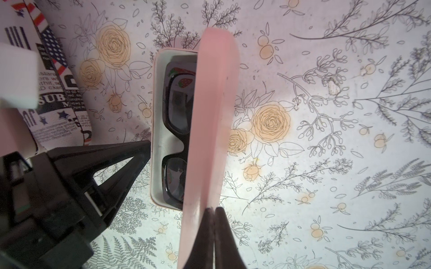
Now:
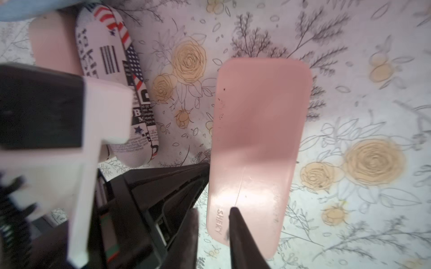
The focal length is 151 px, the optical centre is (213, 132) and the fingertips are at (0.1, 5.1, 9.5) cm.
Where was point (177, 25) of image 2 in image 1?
[97, 10]
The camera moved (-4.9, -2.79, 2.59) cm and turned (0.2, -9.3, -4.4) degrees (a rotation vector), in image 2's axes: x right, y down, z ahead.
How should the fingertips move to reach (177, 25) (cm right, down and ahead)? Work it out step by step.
Same point in image 1: (97, 10)
Lens distortion: small
Without the rotation = (97, 10) rotated by (-0.2, 9.3, 4.4) degrees = (140, 16)
Parallax in x = 140 - 177 = -37 px
Pixels from centre = 140 - 213 = -73 px
Depth = (focal length × move right - pixels from centre × move ahead) / parallax = (151 × (-4.9) - (-73) × 2.59) / (-37) = (-739.9 - (-189.07)) / (-37) = -550.83 / (-37) = 14.9 cm
Right of the camera ≈ -3.6 cm
Down from the camera ≈ -9.9 cm
Offset = (right, down, depth) - fingertips = (-3.6, -9.9, 14.9) - (0.1, 5.1, 9.5) = (-3.7, -15.0, 5.4) cm
Would the fingertips close on that exact spot? no
